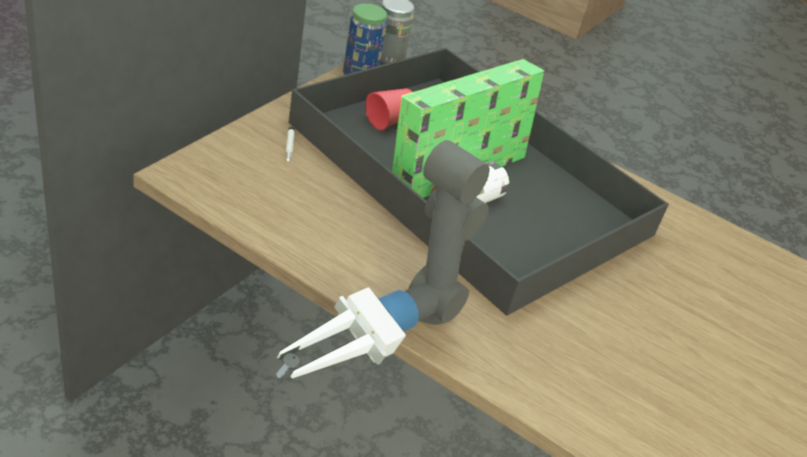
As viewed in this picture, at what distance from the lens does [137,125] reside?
1807 mm

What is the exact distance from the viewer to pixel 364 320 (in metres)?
1.210

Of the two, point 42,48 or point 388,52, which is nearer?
point 42,48

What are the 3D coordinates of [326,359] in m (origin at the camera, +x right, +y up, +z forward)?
(-0.099, -0.169, 1.153)

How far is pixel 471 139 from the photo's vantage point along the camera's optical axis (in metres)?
1.607

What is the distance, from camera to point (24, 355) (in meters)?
2.162

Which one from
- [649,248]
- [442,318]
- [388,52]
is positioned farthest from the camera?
[388,52]

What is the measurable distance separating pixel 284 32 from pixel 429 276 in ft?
3.284

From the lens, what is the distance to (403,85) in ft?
6.161

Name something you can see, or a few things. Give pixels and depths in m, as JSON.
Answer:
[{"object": "box", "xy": [468, 119], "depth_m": 1.570}]

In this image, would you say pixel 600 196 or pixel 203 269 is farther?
pixel 203 269

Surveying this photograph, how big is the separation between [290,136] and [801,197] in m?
2.372

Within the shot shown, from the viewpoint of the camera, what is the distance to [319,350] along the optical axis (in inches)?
92.02

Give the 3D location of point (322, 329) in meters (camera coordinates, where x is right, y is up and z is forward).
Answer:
(-0.107, -0.134, 1.179)

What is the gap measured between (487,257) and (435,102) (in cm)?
28.5

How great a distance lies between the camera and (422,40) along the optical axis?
3.765 meters

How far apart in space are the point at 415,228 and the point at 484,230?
130 millimetres

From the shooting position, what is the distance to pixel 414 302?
125.1 cm
